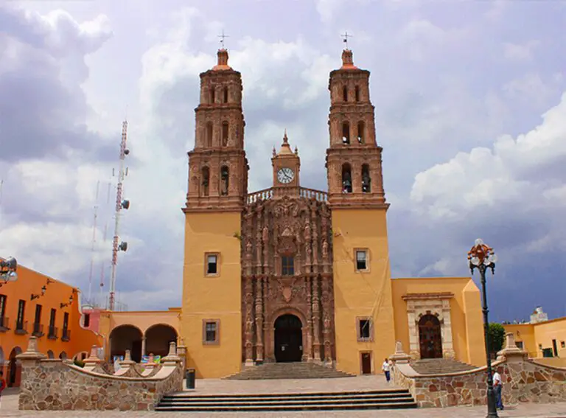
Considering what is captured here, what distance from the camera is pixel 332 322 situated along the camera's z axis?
3108cm

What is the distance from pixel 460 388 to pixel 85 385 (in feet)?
38.5

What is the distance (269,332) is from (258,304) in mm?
1606

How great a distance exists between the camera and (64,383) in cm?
1841

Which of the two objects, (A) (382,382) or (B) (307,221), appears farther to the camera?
(B) (307,221)

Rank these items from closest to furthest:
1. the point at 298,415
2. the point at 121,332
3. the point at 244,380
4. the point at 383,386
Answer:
the point at 298,415, the point at 383,386, the point at 244,380, the point at 121,332

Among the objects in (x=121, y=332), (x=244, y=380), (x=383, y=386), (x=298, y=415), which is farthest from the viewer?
(x=121, y=332)

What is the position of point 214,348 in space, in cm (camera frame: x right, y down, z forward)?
(-363, 741, 3086)

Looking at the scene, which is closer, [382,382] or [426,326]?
[382,382]

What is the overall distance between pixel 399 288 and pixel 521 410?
1505cm

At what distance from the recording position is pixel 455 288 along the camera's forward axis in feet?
104

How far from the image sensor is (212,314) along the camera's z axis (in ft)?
103

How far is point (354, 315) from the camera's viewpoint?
30953 mm

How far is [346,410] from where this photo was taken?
17.9 meters

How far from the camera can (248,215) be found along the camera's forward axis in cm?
3288

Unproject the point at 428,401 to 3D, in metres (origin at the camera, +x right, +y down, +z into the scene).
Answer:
(4.48, 5.93, 17.86)

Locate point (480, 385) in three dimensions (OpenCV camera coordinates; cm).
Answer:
(608, 544, 1789)

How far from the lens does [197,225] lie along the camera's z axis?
108 feet

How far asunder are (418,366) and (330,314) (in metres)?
5.33

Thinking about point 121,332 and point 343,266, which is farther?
point 121,332

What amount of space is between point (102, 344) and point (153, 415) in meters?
21.3

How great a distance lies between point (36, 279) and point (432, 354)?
22.2 m

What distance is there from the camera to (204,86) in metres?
35.9
